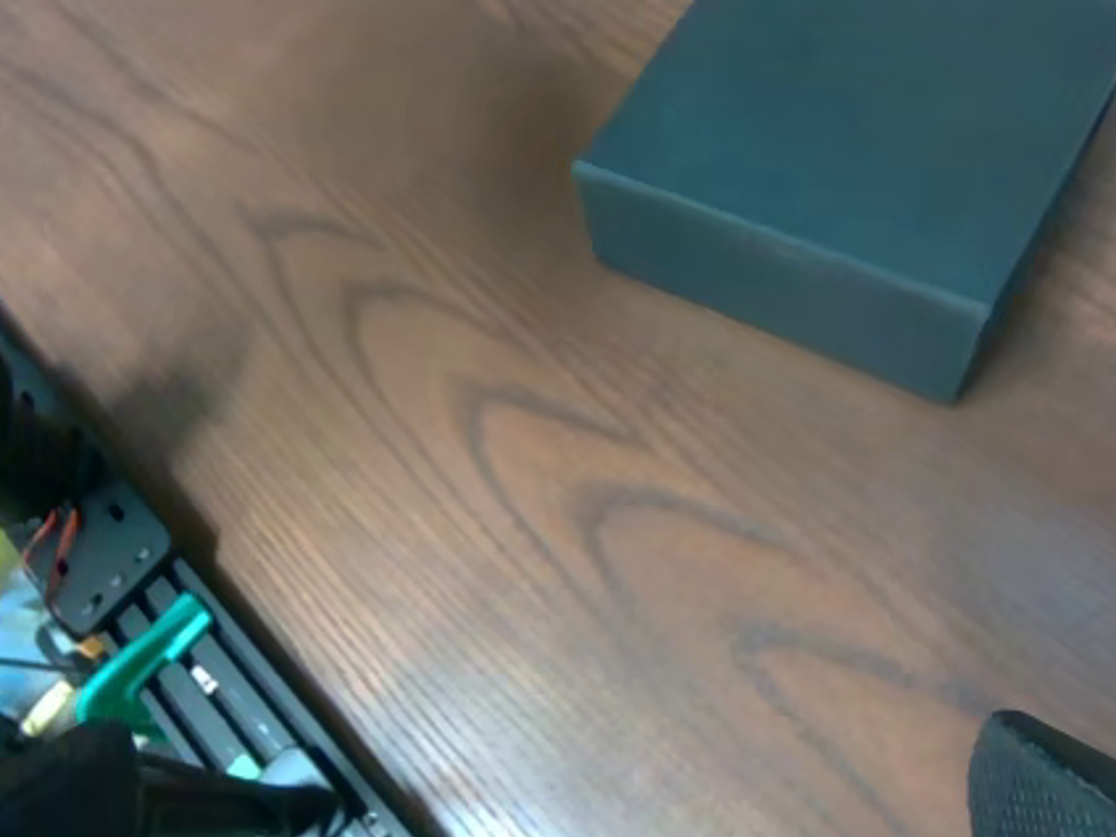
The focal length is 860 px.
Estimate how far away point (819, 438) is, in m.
0.417
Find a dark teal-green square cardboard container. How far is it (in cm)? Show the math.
Location: (822, 172)
Edge pixels: (661, 48), (1048, 207)
Apparent span = sqrt((1048 - 661)^2 + (207 - 48)^2) = 418 px
Physical span ≈ 19.6 cm
Distance from the camera = focal length * physical span / apparent span = 860 * 19.6 / 418 = 40.3 cm
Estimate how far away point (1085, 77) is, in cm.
36.3
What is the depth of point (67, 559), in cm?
45.2
